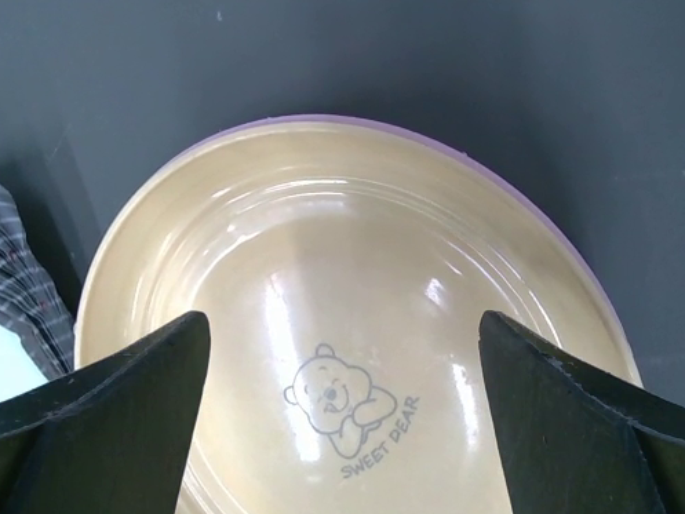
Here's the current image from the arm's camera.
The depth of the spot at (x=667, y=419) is 3in.
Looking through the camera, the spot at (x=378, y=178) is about 6in away.
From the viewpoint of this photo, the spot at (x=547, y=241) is 6in away.
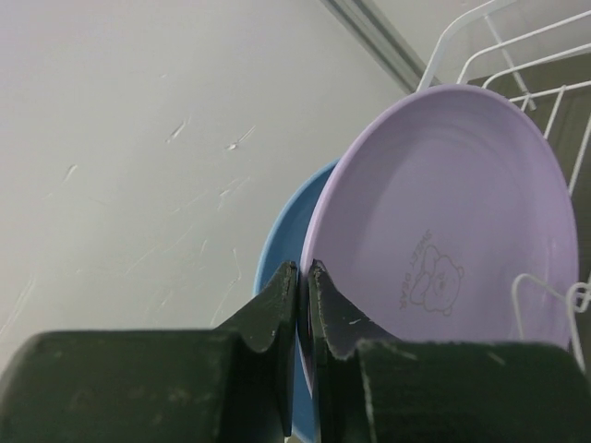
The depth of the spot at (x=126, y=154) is 14in.
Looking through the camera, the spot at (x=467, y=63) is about 16in away.
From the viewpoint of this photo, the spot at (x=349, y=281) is 6in away.
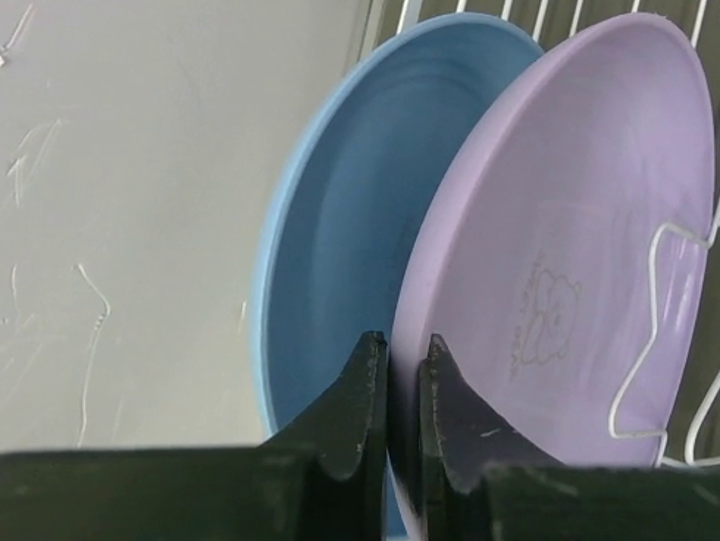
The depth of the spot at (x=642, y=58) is 6in.
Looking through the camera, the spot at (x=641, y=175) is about 7in away.
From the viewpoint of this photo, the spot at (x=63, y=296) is 14in away.
